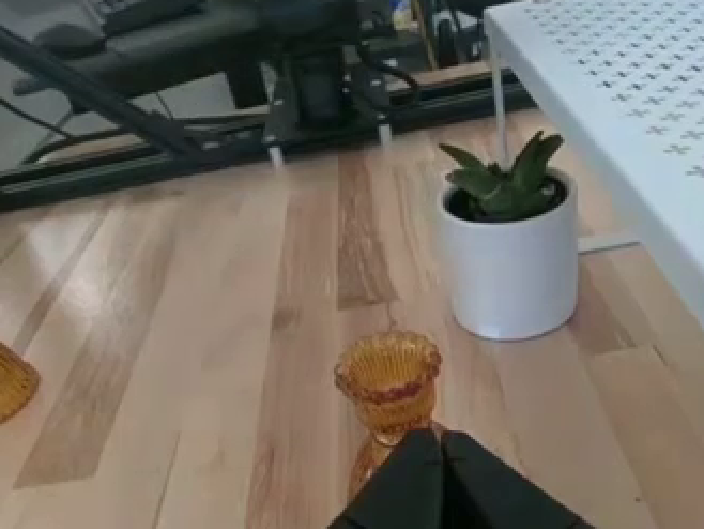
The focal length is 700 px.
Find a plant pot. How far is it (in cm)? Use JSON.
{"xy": [508, 260], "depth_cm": 35.7}
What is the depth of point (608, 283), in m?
0.415
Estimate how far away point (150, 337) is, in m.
0.459
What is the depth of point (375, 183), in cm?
59.0
